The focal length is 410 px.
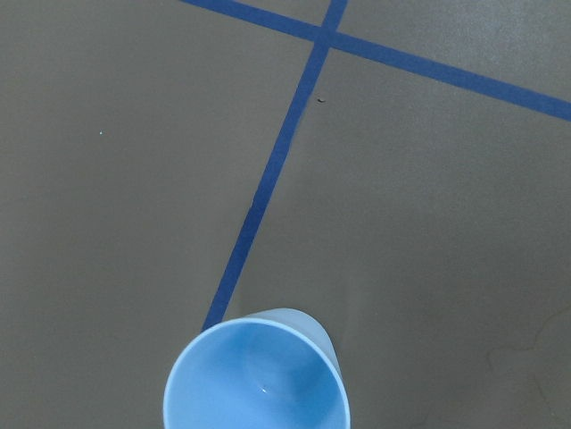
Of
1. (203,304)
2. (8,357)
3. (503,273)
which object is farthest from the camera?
(8,357)

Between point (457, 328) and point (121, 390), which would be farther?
point (121, 390)

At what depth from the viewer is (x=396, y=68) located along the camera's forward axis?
0.24m

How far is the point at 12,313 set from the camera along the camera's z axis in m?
0.28

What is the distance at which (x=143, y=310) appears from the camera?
0.26 meters

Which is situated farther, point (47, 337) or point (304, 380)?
point (47, 337)

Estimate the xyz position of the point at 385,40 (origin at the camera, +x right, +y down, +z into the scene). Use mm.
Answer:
(60, -104, 247)

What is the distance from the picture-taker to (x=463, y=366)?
23.1 cm

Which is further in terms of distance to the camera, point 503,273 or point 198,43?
point 198,43

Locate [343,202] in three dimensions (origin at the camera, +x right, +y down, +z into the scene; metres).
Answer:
(0.035, -0.006, 0.247)

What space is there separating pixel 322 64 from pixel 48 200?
0.667 ft

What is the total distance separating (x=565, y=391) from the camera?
0.22 m

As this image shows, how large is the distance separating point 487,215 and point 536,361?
3.30 inches

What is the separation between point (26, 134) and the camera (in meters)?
0.28

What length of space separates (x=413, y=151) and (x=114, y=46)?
0.21m

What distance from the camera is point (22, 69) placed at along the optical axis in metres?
0.29

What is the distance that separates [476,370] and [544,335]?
0.04m

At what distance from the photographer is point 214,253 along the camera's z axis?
0.847ft

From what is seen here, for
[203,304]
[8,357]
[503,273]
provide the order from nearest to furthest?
1. [503,273]
2. [203,304]
3. [8,357]

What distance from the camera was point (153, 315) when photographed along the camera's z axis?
263 mm

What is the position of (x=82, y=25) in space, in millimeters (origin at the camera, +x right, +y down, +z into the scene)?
(-139, -129, 282)

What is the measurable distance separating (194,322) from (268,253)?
64 millimetres

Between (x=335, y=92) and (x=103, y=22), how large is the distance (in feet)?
0.55
